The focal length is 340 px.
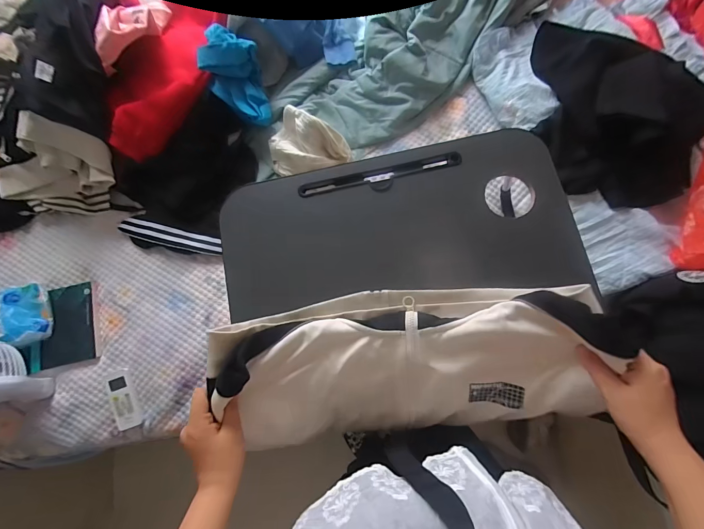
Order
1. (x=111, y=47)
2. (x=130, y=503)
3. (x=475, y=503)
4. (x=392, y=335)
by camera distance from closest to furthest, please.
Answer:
1. (x=475, y=503)
2. (x=392, y=335)
3. (x=111, y=47)
4. (x=130, y=503)

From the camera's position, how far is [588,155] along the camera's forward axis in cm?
78.3

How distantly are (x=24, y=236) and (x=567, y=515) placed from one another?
1.232 metres

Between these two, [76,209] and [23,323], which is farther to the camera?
[76,209]

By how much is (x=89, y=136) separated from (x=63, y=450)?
0.726m

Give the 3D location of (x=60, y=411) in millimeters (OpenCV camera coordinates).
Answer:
(-675, 342, 795)

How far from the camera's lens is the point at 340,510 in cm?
38.7

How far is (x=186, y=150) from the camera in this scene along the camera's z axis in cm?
86.8

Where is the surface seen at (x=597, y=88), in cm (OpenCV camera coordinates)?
(58.0, -41.6, 80.9)

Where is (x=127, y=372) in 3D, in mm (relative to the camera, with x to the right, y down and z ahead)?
(-527, 253, 805)

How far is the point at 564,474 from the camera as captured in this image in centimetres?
119.1

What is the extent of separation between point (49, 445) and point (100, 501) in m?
0.624

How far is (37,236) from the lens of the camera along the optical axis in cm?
86.6

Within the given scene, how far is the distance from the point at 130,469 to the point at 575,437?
1.908 metres

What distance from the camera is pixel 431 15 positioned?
88.0 cm

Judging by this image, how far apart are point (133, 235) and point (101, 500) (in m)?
1.033

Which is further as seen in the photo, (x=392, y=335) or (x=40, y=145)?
(x=40, y=145)

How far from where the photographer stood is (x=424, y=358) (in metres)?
0.458

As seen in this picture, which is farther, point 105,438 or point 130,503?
point 130,503

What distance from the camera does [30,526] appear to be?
37.91 inches

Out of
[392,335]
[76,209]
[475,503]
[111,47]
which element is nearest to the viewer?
[475,503]

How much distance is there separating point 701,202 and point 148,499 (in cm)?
235.7

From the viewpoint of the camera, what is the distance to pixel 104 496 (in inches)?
48.14
